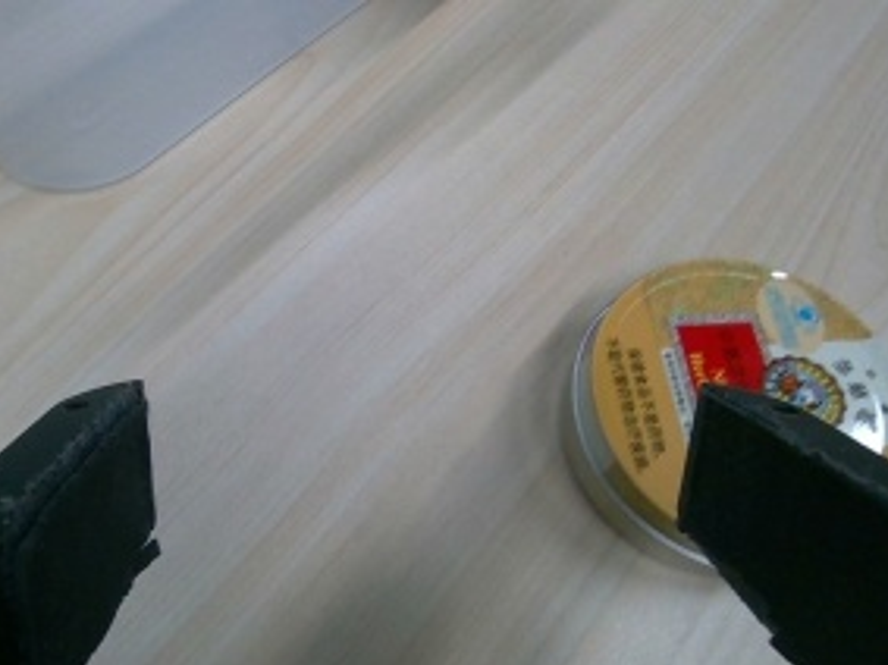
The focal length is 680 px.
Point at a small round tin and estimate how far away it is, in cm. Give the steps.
Location: (726, 321)
Endpoints: (573, 467), (869, 330)
Size in pixels = √((869 - 573)² + (467 - 330)²) = 326 px
Actual size ≈ 7.3 cm
Depth = focal length × actual size / size in pixels = 680 × 7.3 / 326 = 15.2 cm
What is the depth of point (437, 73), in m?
0.212
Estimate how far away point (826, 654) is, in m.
0.071
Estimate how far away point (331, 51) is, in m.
0.214
